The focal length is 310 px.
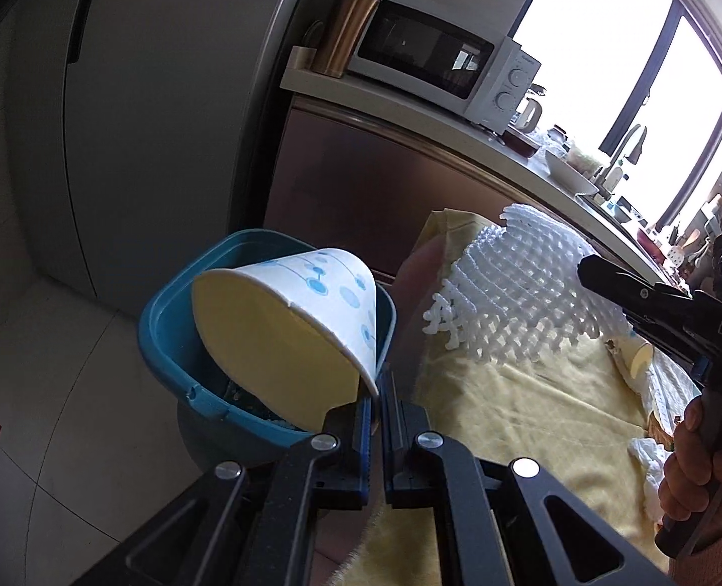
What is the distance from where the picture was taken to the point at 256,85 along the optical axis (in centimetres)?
38.5

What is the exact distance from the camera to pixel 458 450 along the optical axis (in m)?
0.069

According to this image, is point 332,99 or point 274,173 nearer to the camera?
point 332,99

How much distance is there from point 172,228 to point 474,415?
2.124 feet

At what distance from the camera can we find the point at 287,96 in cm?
48.7

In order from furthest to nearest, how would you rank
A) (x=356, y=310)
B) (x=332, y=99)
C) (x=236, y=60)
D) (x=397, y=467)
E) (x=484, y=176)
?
(x=484, y=176), (x=332, y=99), (x=236, y=60), (x=356, y=310), (x=397, y=467)

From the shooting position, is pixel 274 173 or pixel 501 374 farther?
pixel 274 173

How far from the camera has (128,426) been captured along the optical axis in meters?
0.612

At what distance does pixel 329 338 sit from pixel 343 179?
52.8 cm

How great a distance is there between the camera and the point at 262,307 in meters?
0.142

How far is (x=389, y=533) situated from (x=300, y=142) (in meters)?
0.584

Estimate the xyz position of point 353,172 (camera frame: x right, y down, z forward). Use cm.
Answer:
(-1.6, -22.8, 55.9)

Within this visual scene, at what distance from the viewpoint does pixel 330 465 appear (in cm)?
7.1

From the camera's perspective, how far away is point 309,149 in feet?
1.750

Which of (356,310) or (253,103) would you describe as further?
(253,103)

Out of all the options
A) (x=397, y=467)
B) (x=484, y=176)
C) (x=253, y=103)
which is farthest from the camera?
(x=484, y=176)

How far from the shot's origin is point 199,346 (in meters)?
0.304

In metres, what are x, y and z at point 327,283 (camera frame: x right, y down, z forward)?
(-0.013, -0.004, 0.122)

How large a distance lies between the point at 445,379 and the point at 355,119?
1.542ft

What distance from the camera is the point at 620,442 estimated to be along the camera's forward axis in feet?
0.662

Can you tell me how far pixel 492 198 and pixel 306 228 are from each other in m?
0.392

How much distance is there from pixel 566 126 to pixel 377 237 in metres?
1.033

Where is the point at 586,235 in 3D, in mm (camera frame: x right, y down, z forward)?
(533, -143, 584)
